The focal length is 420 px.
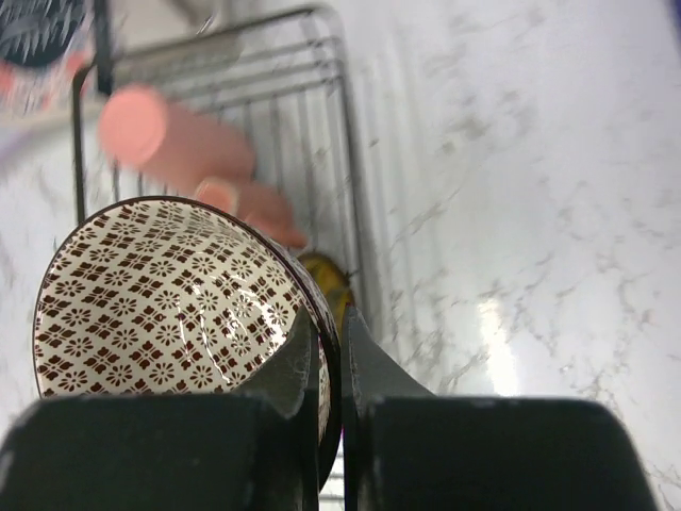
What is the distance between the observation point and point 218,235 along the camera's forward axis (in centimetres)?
15.7

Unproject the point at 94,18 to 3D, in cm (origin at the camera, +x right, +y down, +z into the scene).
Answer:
(-23.8, -23.1, 40.0)

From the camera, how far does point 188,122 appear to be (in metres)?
0.329

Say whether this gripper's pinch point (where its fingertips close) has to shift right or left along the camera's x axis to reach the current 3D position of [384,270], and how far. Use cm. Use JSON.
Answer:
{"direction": "right", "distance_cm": 4.7}

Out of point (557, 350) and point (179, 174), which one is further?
point (557, 350)

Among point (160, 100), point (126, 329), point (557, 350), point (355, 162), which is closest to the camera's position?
point (126, 329)

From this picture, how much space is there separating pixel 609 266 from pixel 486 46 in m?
0.234

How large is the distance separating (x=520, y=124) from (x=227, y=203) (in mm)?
277

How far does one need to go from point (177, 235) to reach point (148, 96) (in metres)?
0.206

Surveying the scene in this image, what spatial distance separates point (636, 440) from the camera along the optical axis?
35.3 centimetres

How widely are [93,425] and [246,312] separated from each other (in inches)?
5.26

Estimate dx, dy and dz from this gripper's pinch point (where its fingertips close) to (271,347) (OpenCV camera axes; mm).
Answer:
(-24, 15, 12)

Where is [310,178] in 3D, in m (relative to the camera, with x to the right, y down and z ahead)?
(-0.030, -0.081, 0.434)

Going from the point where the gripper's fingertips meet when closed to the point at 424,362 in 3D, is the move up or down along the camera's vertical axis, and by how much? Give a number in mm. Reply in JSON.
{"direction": "down", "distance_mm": 81}

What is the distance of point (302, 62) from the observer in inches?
17.39

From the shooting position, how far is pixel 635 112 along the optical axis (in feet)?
1.194

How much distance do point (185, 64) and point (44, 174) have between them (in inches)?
9.13

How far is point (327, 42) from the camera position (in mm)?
436

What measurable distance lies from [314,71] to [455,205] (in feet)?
0.673

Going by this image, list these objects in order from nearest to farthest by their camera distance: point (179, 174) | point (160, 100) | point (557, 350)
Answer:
1. point (160, 100)
2. point (179, 174)
3. point (557, 350)

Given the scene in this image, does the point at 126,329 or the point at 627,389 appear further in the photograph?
the point at 627,389

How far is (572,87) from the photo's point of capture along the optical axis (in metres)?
0.377

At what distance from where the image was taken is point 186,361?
16.5 cm

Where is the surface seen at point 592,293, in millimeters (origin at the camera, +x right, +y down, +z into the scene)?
(225, 33, 367)

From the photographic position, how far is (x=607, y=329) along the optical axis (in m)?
0.363

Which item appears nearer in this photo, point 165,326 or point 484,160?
point 165,326

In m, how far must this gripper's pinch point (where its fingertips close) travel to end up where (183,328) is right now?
0.063
